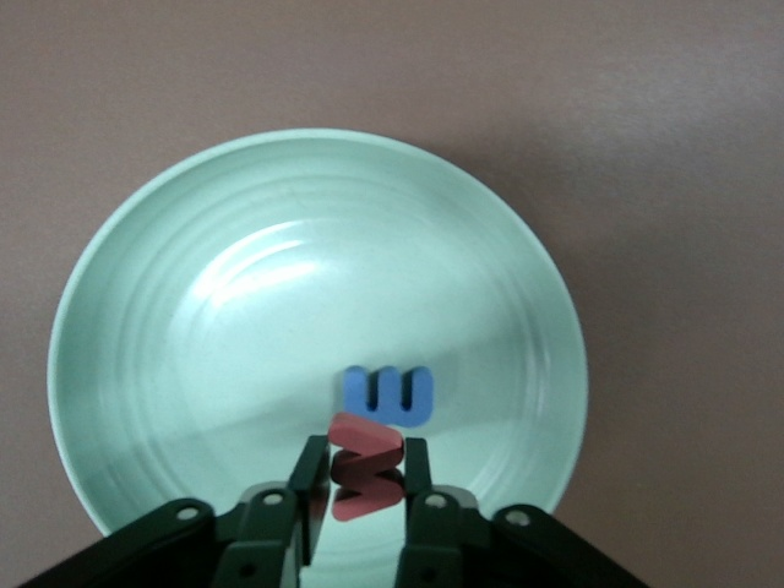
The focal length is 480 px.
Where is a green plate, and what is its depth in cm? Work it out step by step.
Position in the image: (287, 257)
Opposite edges: (52, 338), (575, 314)
Size in pixels = √((575 - 52)² + (338 - 314)²) = 524 px
Actual size ≈ 18.8 cm
Distance = focal length × actual size / size in pixels = 480 × 18.8 / 524 = 17.2 cm
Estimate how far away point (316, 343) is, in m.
0.197
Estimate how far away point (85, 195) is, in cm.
18.7
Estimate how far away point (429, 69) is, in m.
0.183
